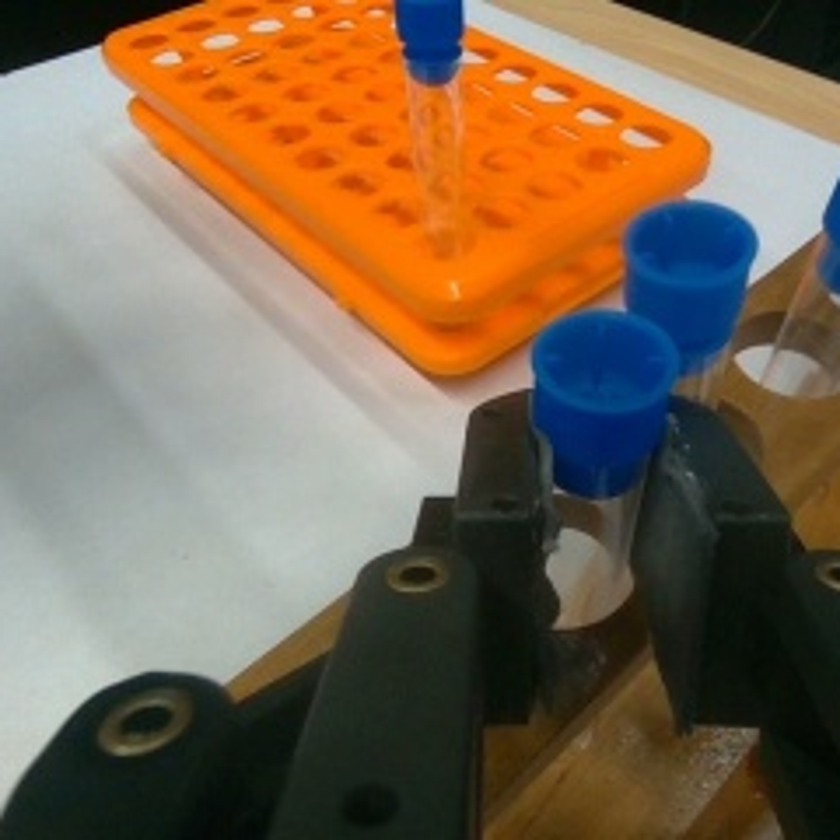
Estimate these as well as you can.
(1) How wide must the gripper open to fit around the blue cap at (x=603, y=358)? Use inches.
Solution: 0.5 in
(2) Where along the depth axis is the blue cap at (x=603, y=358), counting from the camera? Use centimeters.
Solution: 7.5 cm
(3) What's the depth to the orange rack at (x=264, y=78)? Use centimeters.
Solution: 30.5 cm
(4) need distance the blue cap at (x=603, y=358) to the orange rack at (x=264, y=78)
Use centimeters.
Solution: 28.6 cm
